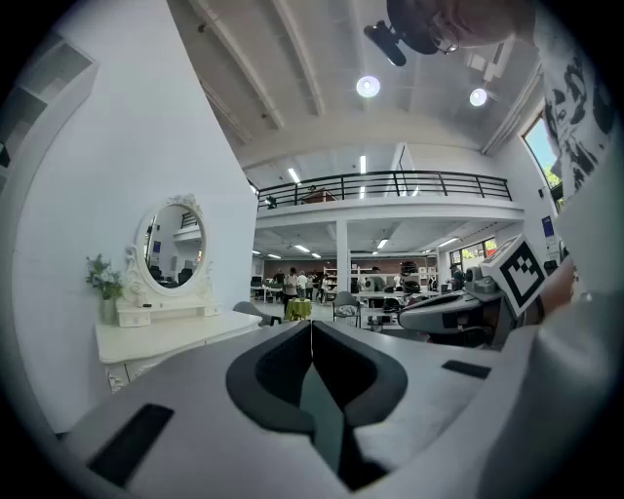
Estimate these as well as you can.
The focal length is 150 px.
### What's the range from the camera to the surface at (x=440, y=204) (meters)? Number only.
2.61

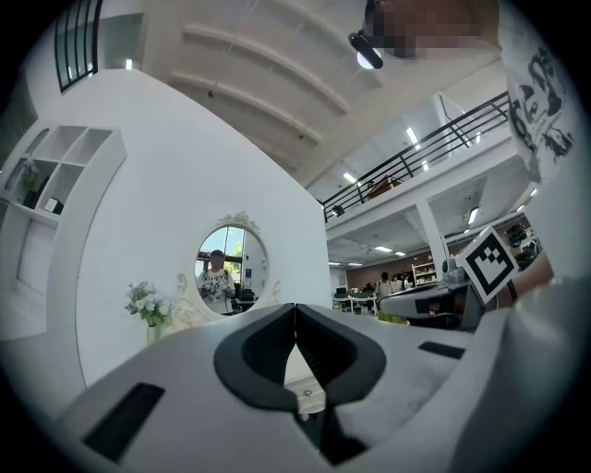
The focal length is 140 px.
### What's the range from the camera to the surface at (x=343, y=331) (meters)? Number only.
0.07

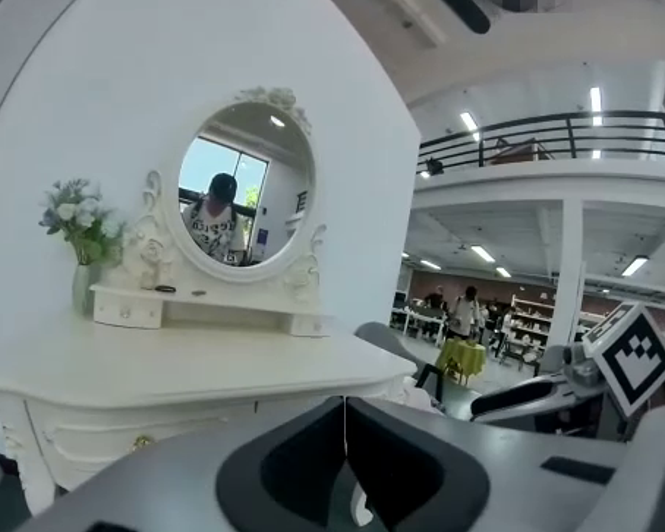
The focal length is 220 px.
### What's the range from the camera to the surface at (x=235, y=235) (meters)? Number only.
0.70

